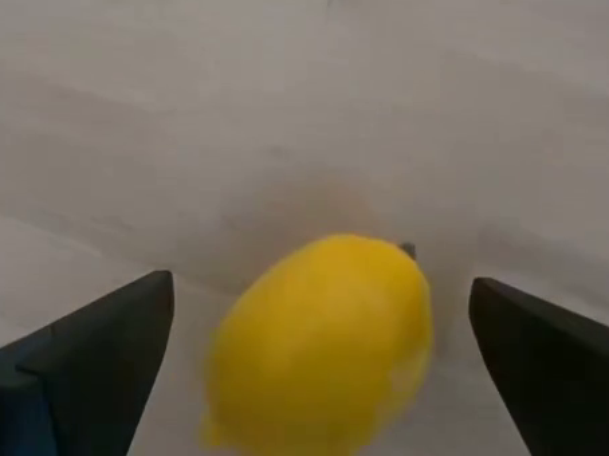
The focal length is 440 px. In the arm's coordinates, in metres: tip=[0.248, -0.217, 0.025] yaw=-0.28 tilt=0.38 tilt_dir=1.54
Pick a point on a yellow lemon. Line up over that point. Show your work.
Yellow lemon: pixel (322, 342)
Spot straight below the gripper: (329, 290)
Gap right in the image ~ -0.002 m
Gap up in the image ~ -0.011 m
Image right, in the arm's axes = (cos(yaw), sin(yaw)) = (cos(-0.28), sin(-0.28)) = (0.961, -0.276)
Image up, in the arm's axes = (-sin(yaw), cos(yaw)) = (0.276, 0.961)
Move = gap right * image right + gap up * image up = -0.002 * (0.961, -0.276) + (-0.011) * (0.276, 0.961) = (-0.005, -0.010) m
New position = tip + move = (0.248, -0.217) + (-0.005, -0.010) = (0.243, -0.227) m
Distance to move = sqrt((-0.005)**2 + (-0.010)**2) = 0.011 m
Lined up before the move (within 0.02 m)? 0.011 < 0.02, so yes
